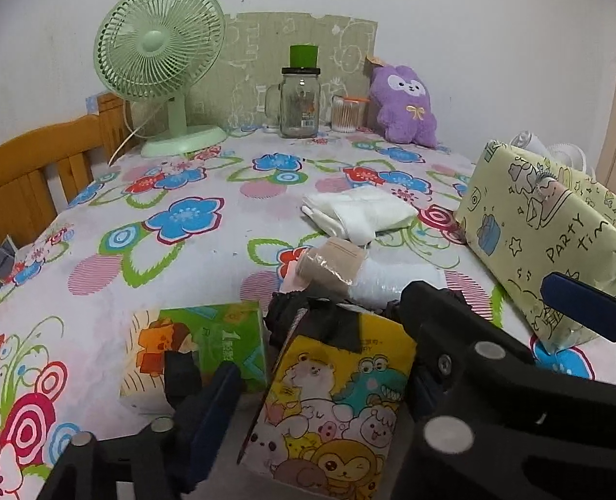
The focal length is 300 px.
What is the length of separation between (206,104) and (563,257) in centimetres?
68.6

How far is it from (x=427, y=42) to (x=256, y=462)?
827 millimetres

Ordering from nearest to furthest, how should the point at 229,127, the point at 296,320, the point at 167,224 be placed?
the point at 296,320
the point at 167,224
the point at 229,127

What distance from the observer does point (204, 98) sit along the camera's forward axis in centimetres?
58.5

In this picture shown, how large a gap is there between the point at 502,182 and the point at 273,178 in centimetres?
25.5

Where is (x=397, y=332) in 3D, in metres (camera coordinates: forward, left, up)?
(0.104, -0.033, -0.030)

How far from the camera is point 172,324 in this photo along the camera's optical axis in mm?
133

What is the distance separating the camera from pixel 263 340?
0.438ft

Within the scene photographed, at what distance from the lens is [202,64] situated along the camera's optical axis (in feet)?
1.271

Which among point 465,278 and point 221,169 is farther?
point 221,169

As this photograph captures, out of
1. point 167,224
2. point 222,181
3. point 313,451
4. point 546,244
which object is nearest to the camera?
point 313,451

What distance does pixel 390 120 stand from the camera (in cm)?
55.5

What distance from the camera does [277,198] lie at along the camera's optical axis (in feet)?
1.015

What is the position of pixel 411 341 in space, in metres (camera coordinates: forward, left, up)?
(0.101, -0.038, -0.033)

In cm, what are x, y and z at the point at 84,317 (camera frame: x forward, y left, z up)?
(16.5, 16.0, -4.1)

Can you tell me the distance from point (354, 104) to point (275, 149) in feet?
0.723

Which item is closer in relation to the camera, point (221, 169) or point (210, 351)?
point (210, 351)

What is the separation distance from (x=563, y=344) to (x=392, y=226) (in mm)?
168

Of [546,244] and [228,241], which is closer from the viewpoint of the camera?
[546,244]

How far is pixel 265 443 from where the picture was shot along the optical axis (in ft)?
0.271

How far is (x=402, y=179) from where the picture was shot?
380 mm

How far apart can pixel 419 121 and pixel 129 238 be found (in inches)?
21.86

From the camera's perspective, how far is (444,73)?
2.021ft
